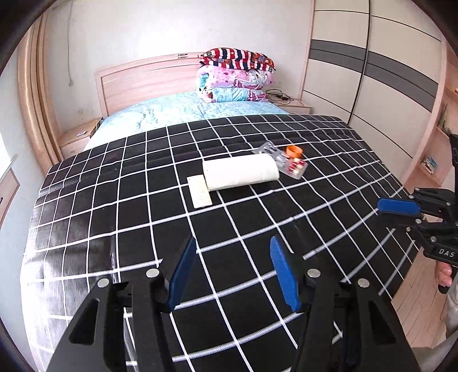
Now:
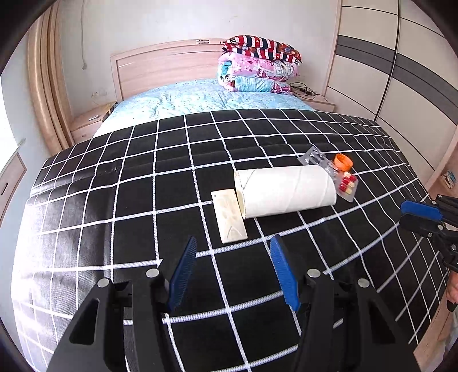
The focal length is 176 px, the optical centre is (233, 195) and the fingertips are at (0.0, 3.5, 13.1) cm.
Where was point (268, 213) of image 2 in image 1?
[225, 186]
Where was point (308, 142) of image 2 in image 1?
[265, 140]
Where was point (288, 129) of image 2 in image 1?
[250, 131]
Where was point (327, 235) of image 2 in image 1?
[275, 202]
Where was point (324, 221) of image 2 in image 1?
[272, 192]
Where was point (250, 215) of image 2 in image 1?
[213, 188]
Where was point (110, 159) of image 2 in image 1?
[111, 162]
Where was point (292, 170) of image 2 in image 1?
[243, 157]
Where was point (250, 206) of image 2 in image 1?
[211, 182]
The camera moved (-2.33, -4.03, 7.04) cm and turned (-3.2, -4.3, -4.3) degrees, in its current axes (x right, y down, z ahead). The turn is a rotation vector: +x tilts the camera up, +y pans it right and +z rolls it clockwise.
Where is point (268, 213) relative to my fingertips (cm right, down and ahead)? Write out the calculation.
Match in image 1: (225, 186)
Lens distortion: small
Corrected for the turn = (225, 186) rotated by (3.2, 4.3, 4.3) degrees = (239, 176)
Shift in y = 176 − 213 = -37 px
Pixels from centre = 176 − 195 = -19 px
Depth = (focal length × move down − pixels from centre × move ahead) / shift = (176 × (-4.03) − (-19) × 7.04) / (-37) = (-709.28 − (-133.76)) / (-37) = -575.52 / (-37) = 15.6 cm
Right of the camera = (x − centre x) × depth / focal length = (268 − 233) × 15.6 / 176 = 3.1 cm
Down from the camera = (y − centre y) × depth / focal length = (213 − 195) × 15.6 / 176 = 1.6 cm
From the fingertips = (right, down, depth) − fingertips = (3.1, 1.6, 15.6) − (0.0, 3.5, 13.1) = (3.1, -1.9, 2.5) cm
Between the fingers? no
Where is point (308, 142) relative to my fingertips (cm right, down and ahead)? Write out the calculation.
Match in image 1: (265, 140)
Lens distortion: too large to triangulate
Depth by eye ≈ 25.9 cm
Right of the camera ≈ 12.2 cm
Down from the camera ≈ -8.6 cm
From the fingertips = (right, down, depth) − fingertips = (12.2, -8.6, 25.9) − (0.0, 3.5, 13.1) = (12.2, -12.1, 12.8) cm
Between the fingers? no
